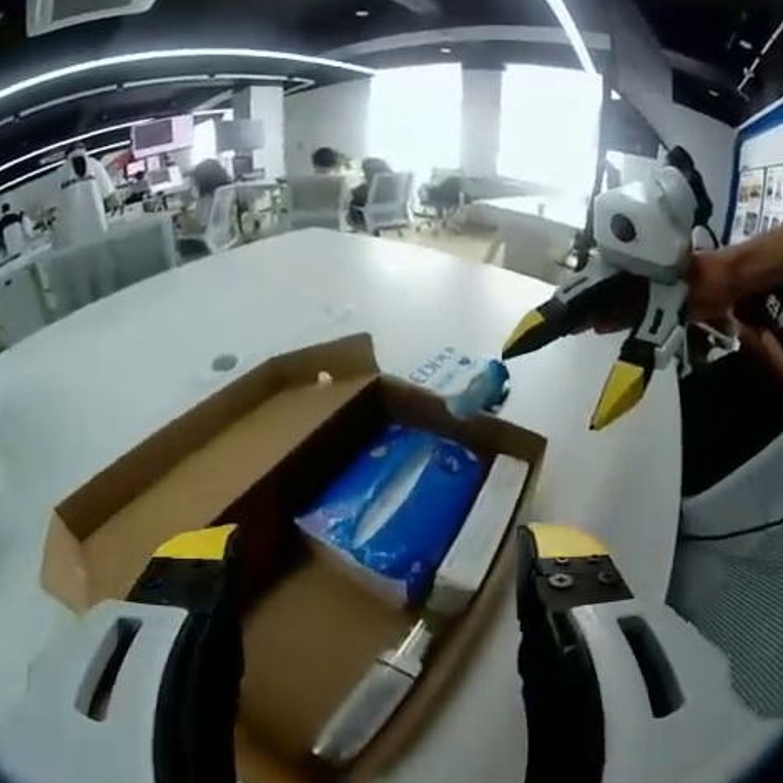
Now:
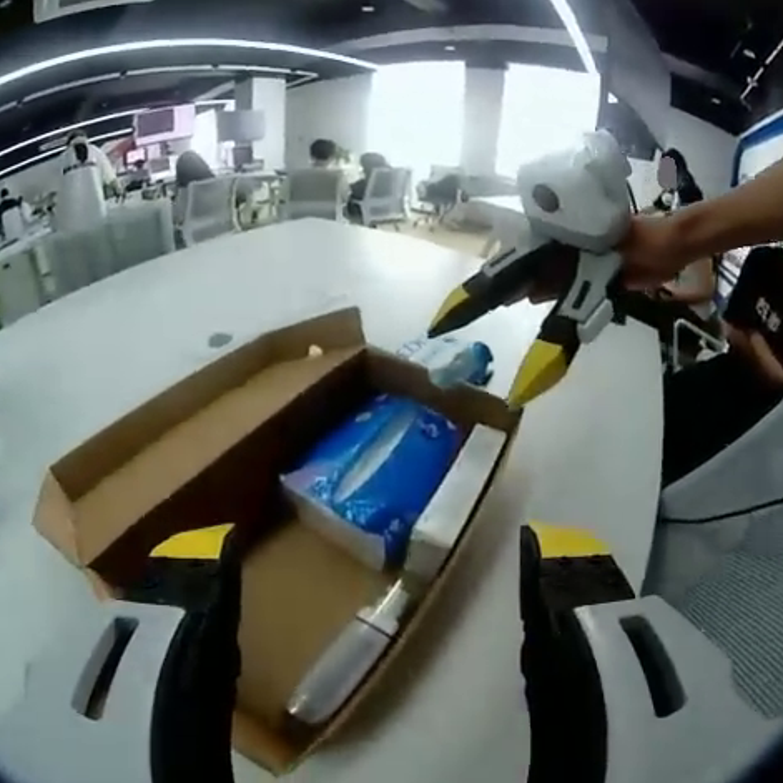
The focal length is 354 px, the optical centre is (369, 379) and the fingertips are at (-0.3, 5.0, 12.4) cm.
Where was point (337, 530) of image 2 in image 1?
[355, 572]
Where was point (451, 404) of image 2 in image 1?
[471, 435]
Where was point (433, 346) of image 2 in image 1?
[448, 369]
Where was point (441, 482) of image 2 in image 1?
[464, 521]
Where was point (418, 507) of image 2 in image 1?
[440, 549]
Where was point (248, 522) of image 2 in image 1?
[261, 566]
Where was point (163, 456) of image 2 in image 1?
[169, 494]
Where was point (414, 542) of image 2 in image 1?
[438, 587]
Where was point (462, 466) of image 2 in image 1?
[486, 502]
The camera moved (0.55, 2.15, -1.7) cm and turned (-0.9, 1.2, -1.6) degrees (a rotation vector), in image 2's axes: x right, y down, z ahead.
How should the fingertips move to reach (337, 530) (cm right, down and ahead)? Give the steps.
Match in image 1: (355, 572)
Lens distortion: too large to triangulate
Estimated depth ≈ 23.6 cm
Right of the camera ≈ -2.3 cm
Down from the camera ≈ 10.8 cm
Offset = (right, down, depth) - fingertips = (-2.3, 10.8, 23.6) - (-0.3, 5.0, 12.4) = (-2.0, 5.8, 11.2) cm
Would closing now pinch that exact spot? no
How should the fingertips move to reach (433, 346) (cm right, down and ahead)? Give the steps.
Match in image 1: (448, 369)
Lens distortion: small
Corrected for the turn = (448, 369) rotated by (0.9, -1.2, 1.6) degrees = (441, 366)
Disparity in y = 366 - 346 = 20 px
Pixels from centre = 366 - 379 = -13 px
Depth = (focal length * move down - pixels from centre * move ahead) / disparity = (354 * 2.15 - (-13) * (-1.7)) / 20 = (761.1 - 22.1) / 20 = 739 / 20 = 37.0 cm
Right of the camera = (x - centre x) * depth / focal length = (433 - 369) * 37.0 / 354 = 6.7 cm
Down from the camera = (y - centre y) * depth / focal length = (346 - 379) * 37.0 / 354 = -3.4 cm
Offset = (right, down, depth) - fingertips = (6.7, -3.4, 37.0) - (-0.3, 5.0, 12.4) = (7.0, -8.4, 24.6) cm
Would closing now pinch that exact spot? no
